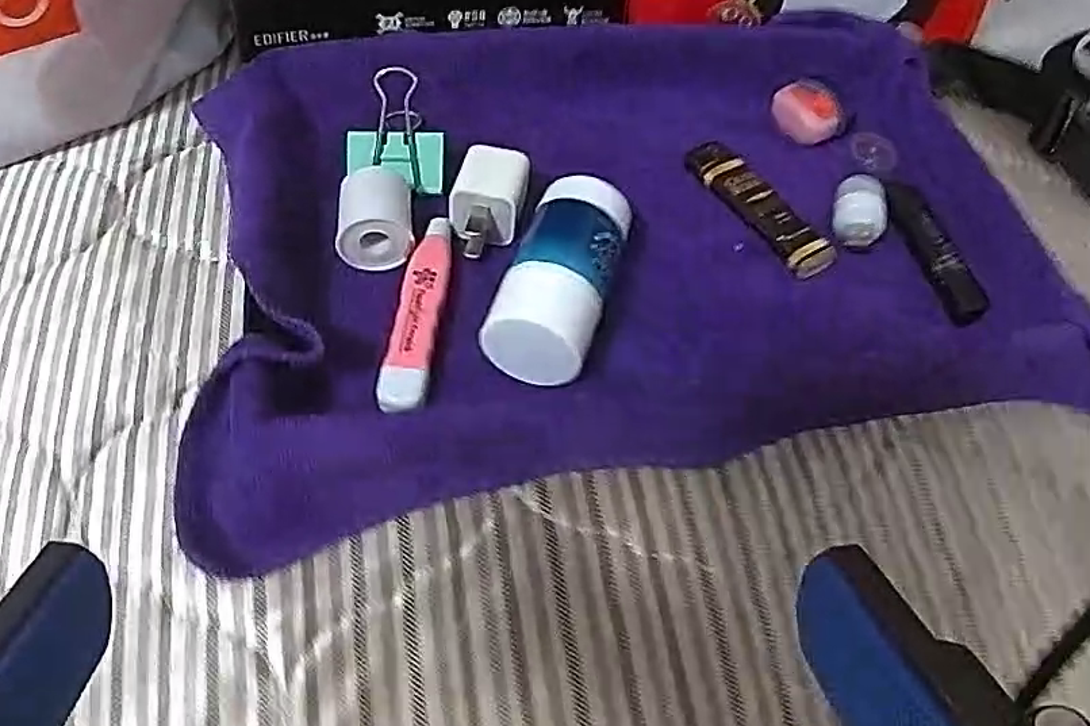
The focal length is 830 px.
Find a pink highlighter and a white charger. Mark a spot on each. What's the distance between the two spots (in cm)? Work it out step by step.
Pink highlighter: pixel (403, 379), depth ≈ 28.0 cm
White charger: pixel (486, 196), depth ≈ 31.6 cm
Difference across the image ≈ 7.3 cm
Depth difference = 31.6 − 28.0 = 3.6 cm
Distance = √(difference across the image² + depth difference²) = √(7.3² + 3.6²) = 8.1 cm
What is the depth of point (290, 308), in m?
0.281
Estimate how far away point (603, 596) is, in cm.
24.7
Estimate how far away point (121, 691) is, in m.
0.224
